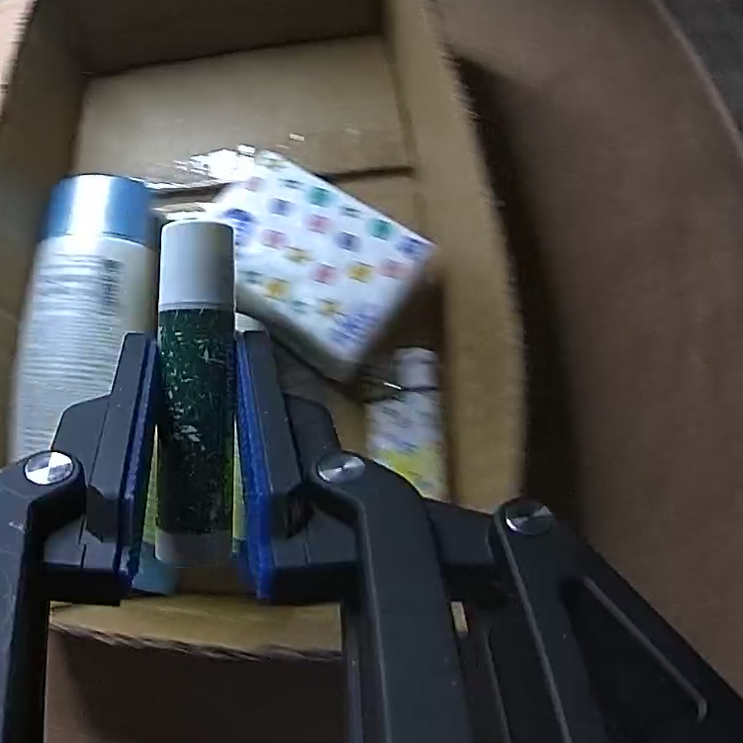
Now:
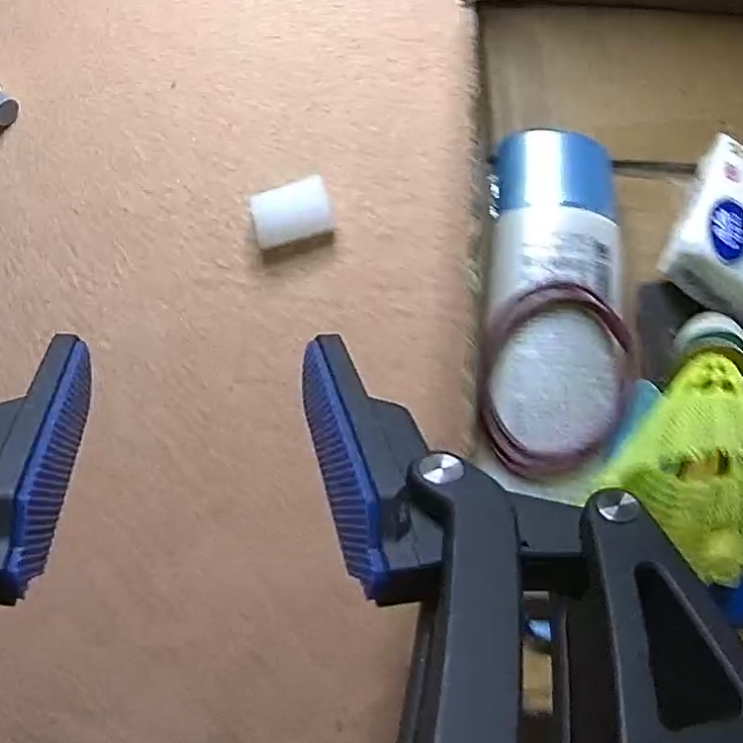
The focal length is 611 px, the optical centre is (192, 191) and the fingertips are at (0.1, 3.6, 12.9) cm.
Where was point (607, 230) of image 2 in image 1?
[124, 248]
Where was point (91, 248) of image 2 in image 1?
out of view
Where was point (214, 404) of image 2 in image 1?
out of view
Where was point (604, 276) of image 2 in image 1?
[112, 285]
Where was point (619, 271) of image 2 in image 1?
[135, 281]
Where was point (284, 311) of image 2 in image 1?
out of view
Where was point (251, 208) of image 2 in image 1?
out of view
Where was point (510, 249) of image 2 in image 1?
[35, 272]
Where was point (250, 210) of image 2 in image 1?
out of view
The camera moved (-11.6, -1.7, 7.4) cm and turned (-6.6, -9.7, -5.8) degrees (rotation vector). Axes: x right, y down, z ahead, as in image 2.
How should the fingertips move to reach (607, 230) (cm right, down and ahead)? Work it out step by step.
Same point in image 1: (124, 248)
Lens distortion: too large to triangulate
Depth ≈ 15.7 cm
Right of the camera ≈ 12.9 cm
Down from the camera ≈ 1.2 cm
Offset = (right, down, depth) − fingertips = (12.9, 1.2, 15.7) − (0.1, 3.6, 12.9) = (12.8, -2.4, 2.8) cm
Between the fingers? no
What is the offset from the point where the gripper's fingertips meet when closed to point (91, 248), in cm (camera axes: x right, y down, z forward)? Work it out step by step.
Same point in image 1: out of view, so can't triangulate
Depth ≈ 26.0 cm
Right of the camera = (x − centre x) × depth / focal length = (91 − 192) × 26.0 / 611 = -4.3 cm
Down from the camera = (y − centre y) × depth / focal length = (248 − 191) × 26.0 / 611 = 2.4 cm
Offset = (right, down, depth) − fingertips = (-4.3, 2.4, 26.0) − (0.1, 3.6, 12.9) = (-4.4, -1.2, 13.1) cm
Between the fingers? no
